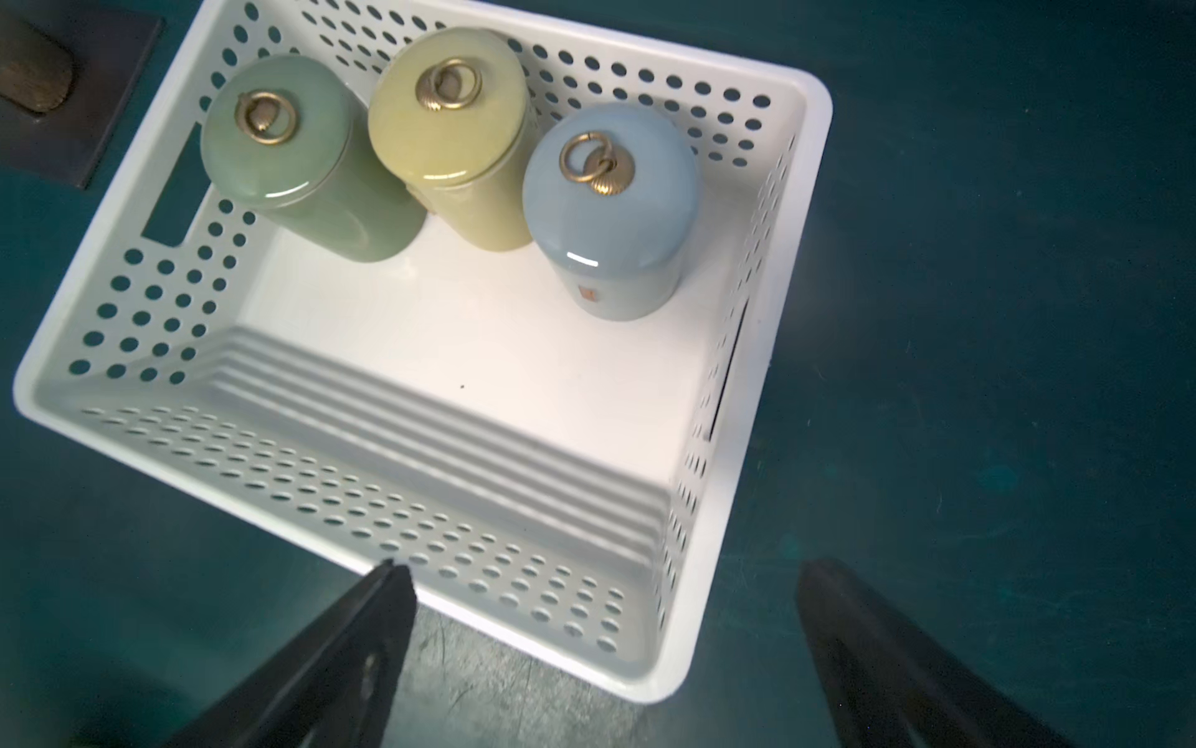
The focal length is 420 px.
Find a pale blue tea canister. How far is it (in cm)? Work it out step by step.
Position in the image: (612, 169)
Edge pixels: (523, 186), (689, 230)
Apparent size = √((689 − 523)² + (230 − 186)²) = 172 px
True size ≈ 7.6 cm
Depth = focal length × true size ÷ apparent size = 420 × 7.6 ÷ 172 = 18.6 cm
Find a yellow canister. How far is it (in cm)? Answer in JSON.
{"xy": [455, 133], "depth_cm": 19.2}
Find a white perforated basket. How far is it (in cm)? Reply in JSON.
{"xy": [405, 409], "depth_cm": 26.7}
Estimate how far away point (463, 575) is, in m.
0.19
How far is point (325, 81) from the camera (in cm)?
20.5
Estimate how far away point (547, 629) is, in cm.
17.0
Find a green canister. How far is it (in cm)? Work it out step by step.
Position in the image: (293, 162)
Edge pixels: (284, 226), (353, 94)
Apparent size = √((353 − 284)² + (226 − 94)²) = 149 px
True size ≈ 7.3 cm
Depth = focal length × true size ÷ apparent size = 420 × 7.3 ÷ 149 = 20.6 cm
